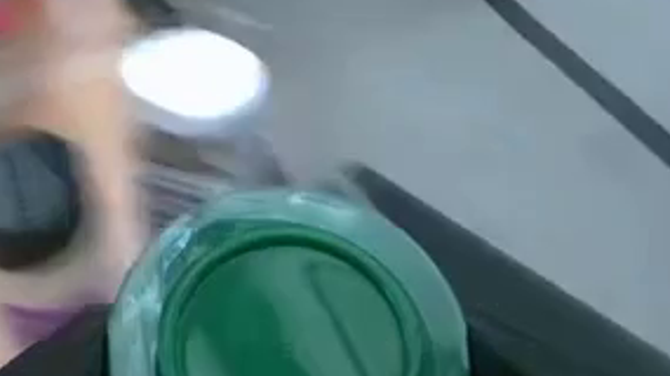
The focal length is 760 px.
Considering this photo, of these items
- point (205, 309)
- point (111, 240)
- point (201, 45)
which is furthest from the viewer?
point (111, 240)

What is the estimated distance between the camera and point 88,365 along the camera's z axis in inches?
3.18

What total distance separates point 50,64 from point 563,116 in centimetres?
145.8

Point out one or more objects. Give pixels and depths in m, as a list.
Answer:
- green-lidded jar (285,363): 0.090 m

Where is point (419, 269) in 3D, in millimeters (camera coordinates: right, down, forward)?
(10, 10, 97)

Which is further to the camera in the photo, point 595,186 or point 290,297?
point 595,186

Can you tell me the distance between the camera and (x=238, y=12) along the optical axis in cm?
187.9

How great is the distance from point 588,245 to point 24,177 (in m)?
1.398

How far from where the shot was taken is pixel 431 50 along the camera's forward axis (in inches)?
72.67

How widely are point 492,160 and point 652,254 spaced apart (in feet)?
1.104

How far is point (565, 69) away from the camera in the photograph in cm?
184.0

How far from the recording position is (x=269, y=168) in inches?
13.98

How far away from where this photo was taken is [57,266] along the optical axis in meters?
0.236

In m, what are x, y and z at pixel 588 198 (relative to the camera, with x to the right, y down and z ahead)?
(0.482, 0.022, 1.584)

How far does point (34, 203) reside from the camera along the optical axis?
223 millimetres

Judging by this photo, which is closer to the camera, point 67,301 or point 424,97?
point 67,301

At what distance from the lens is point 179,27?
443 mm

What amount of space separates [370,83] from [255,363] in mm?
1685
